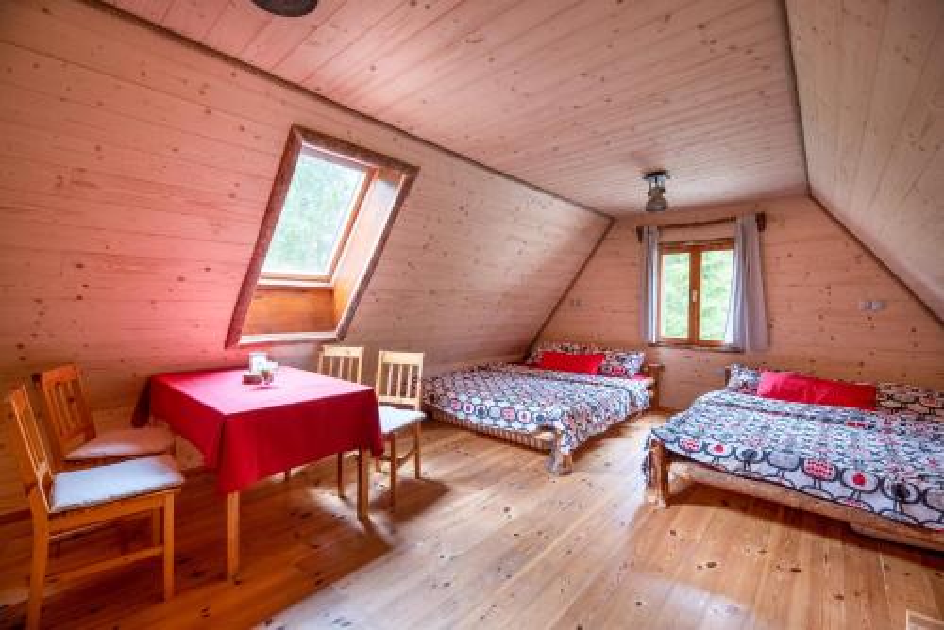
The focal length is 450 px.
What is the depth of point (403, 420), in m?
2.842
